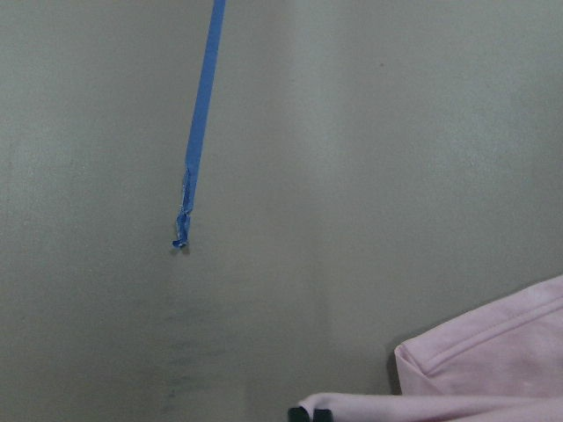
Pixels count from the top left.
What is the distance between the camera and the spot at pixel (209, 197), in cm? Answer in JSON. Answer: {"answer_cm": 25}
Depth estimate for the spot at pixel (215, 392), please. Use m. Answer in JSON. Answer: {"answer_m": 0.21}
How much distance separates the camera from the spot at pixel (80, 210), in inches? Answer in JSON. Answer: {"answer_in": 10}
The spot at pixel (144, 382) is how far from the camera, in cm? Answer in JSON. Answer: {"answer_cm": 21}
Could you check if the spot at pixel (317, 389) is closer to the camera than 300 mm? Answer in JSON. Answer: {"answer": true}
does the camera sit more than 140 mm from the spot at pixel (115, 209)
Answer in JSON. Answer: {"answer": true}
